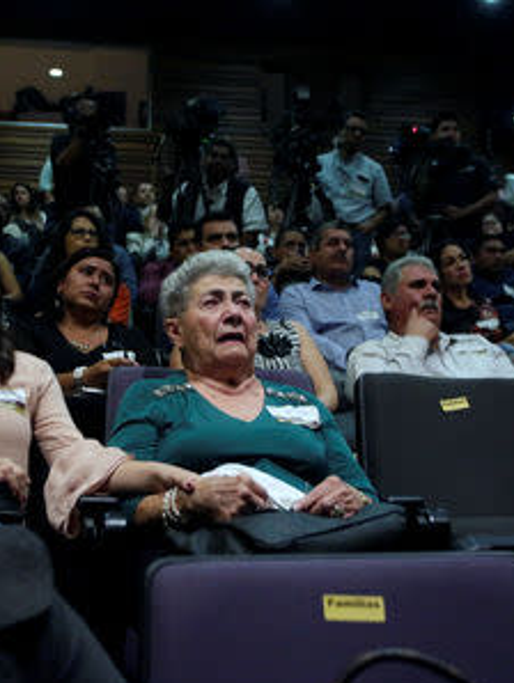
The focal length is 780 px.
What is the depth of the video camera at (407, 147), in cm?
531.8
